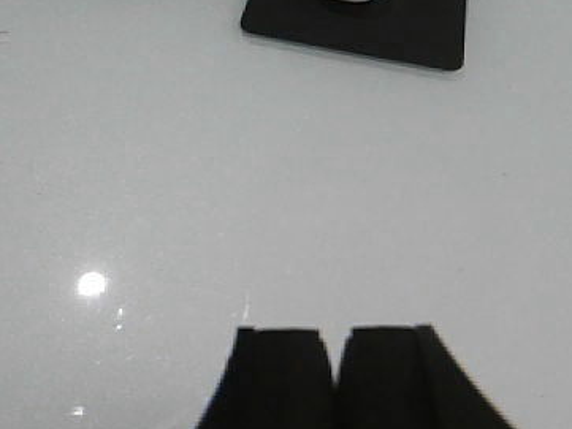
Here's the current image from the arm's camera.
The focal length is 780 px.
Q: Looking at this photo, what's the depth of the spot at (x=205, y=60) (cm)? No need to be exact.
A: 53 cm
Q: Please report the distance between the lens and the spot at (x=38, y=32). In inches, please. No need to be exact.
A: 21 in
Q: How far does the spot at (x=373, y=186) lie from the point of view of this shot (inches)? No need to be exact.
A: 19 in
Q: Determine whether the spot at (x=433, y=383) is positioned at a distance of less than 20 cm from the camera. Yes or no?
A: yes
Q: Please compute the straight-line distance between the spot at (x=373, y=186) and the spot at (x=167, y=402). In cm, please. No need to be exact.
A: 18 cm
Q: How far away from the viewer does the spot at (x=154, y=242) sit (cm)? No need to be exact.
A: 44 cm
